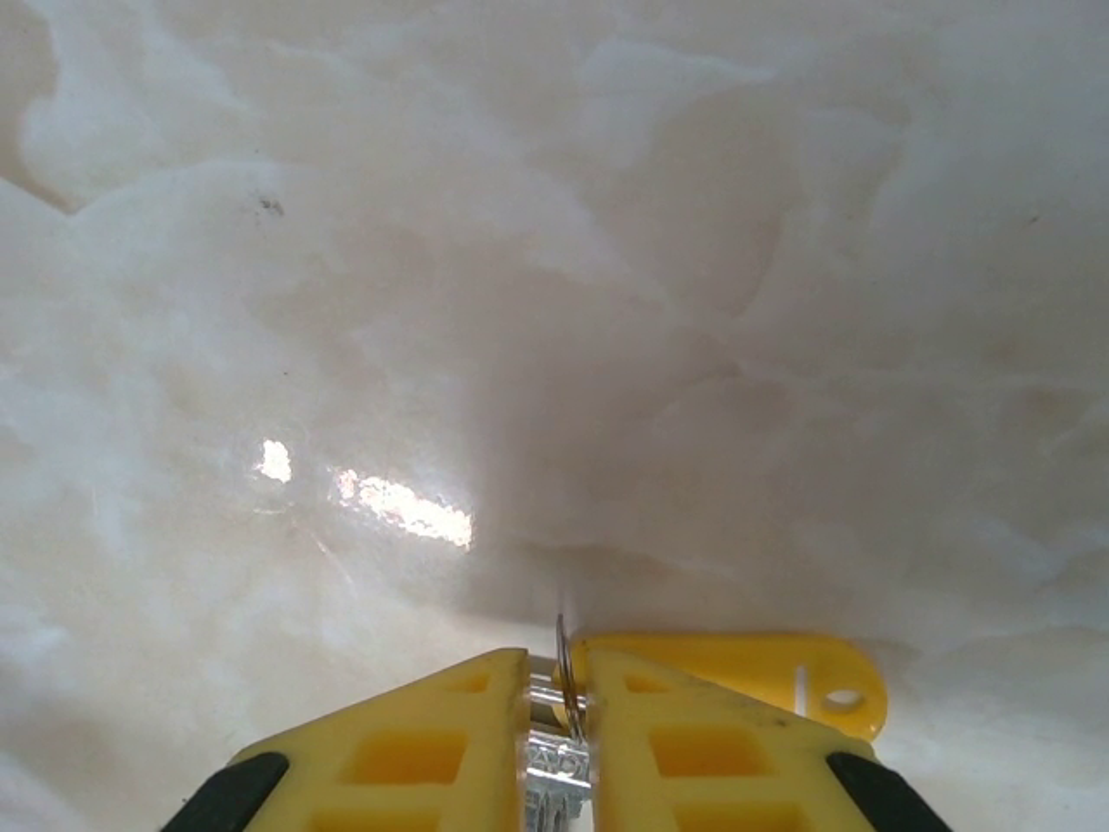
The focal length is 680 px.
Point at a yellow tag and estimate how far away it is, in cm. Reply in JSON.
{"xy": [763, 678], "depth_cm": 9.7}
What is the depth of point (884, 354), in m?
0.085
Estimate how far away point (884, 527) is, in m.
0.091
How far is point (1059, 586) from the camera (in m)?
0.090
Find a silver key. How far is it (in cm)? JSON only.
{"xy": [558, 763], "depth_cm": 10.9}
